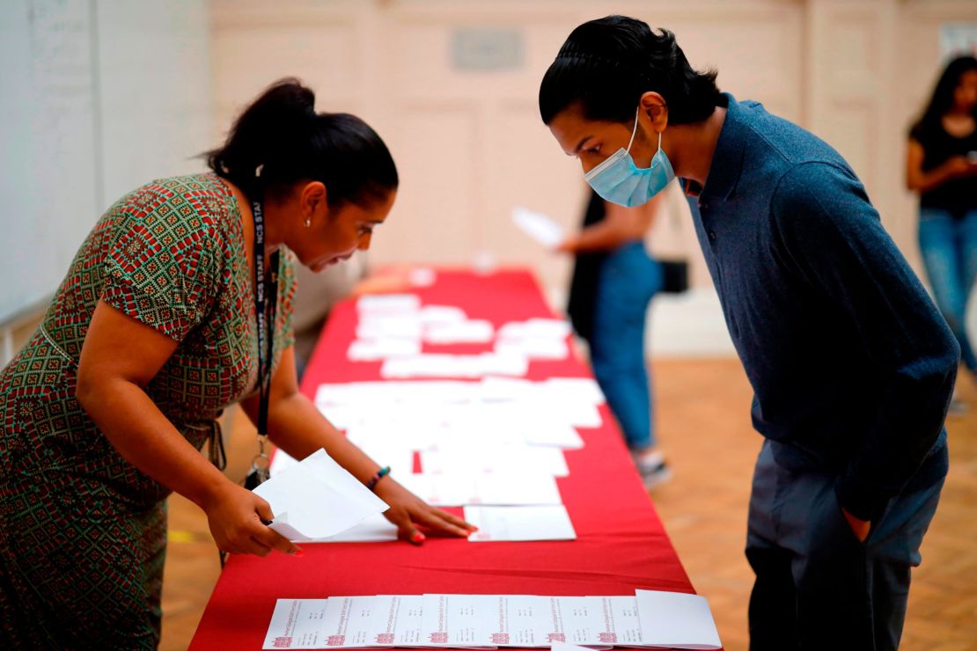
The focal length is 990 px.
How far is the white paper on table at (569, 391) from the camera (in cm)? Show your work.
Endpoints: (543, 384), (603, 395)
True size ≈ 17.6 cm
Apparent size = √((603 - 543)² + (395 - 384)²) = 61 px
Depth = focal length · true size / apparent size = 990 · 17.6 / 61 = 285.6 cm
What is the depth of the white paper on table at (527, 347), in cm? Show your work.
Endpoints: (494, 347), (569, 349)
True size ≈ 25.8 cm
Apparent size = √((569 - 494)² + (349 - 347)²) = 75 px
Depth = focal length · true size / apparent size = 990 · 25.8 / 75 = 340.6 cm
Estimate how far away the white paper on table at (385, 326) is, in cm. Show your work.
Endpoints: (356, 326), (422, 326)
True size ≈ 25.2 cm
Apparent size = 422 - 356 = 66 px
Depth = focal length · true size / apparent size = 990 · 25.2 / 66 = 378.0 cm
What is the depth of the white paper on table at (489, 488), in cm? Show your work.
Endpoints: (407, 489), (558, 486)
True size ≈ 30.7 cm
Apparent size = √((558 - 407)² + (489 - 486)²) = 151 px
Depth = focal length · true size / apparent size = 990 · 30.7 / 151 = 201.3 cm
